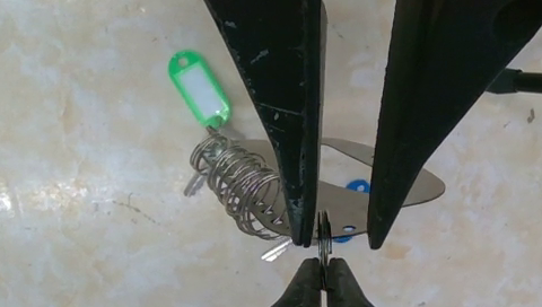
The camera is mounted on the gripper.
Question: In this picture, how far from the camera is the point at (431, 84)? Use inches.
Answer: Close to 3.2in.

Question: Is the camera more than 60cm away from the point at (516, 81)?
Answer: no

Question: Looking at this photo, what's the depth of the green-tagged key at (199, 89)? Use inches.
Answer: I'd estimate 12.3in.

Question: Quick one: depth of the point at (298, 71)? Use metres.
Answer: I'd estimate 0.084m.

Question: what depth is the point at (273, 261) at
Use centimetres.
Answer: Roughly 35.1cm from the viewpoint.

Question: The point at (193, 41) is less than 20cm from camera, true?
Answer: no

